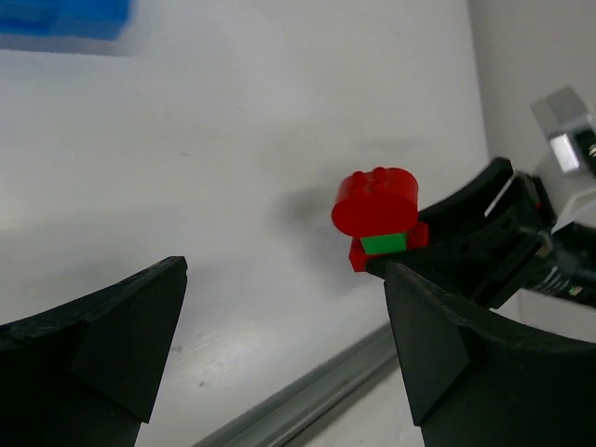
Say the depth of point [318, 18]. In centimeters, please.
43
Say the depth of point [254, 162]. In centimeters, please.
36
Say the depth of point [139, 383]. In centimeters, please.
11
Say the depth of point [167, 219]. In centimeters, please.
30
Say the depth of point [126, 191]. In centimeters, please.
28
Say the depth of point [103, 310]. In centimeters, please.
9
